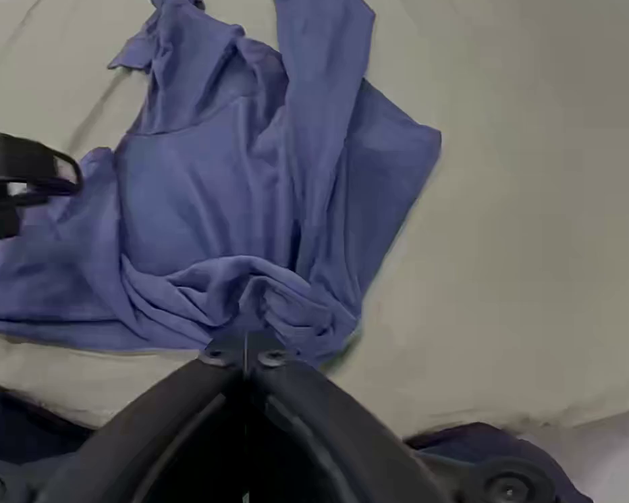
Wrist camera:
Pixel [83, 71] or pixel [296, 281]: which one is nearer the camera?

Should be pixel [296, 281].

Less than 20in between the lens and pixel [495, 183]?

Yes.

Which has the lower depth value, pixel [11, 58] or pixel [304, 235]?

Pixel [304, 235], by the look of it.

